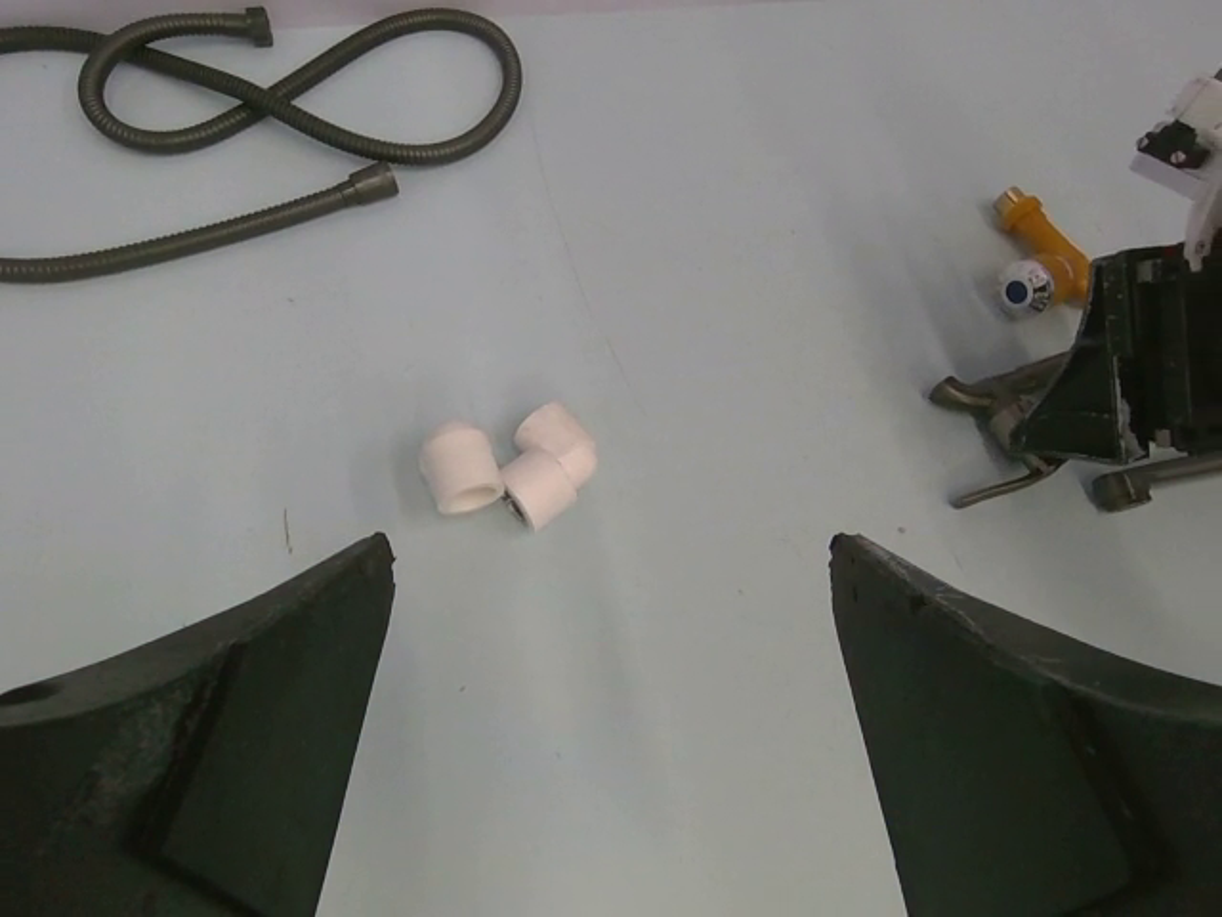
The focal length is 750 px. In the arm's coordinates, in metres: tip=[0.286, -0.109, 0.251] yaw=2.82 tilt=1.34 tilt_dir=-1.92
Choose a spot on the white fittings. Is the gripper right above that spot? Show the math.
White fittings: at (506, 472)
Going straight down, the gripper lands at: (561, 715)
Gap right in the picture ≈ -0.033 m
Gap up in the picture ≈ 0.110 m
Picture right, in the arm's axes = (cos(yaw), sin(yaw)) = (cos(2.82), sin(2.82)) = (-0.949, 0.316)
Picture up, in the arm's axes = (-sin(yaw), cos(yaw)) = (-0.316, -0.949)
Move = gap right × picture right + gap up × picture up = -0.033 × (-0.949, 0.316) + 0.110 × (-0.316, -0.949) = (-0.003, -0.115) m
New position = tip + move = (0.286, -0.109) + (-0.003, -0.115) = (0.283, -0.224) m
Length of the move = √((-0.003)² + (-0.115)²) = 0.115 m
Lined up (within 0.02 m)? 0.115 ≥ 0.02, so no
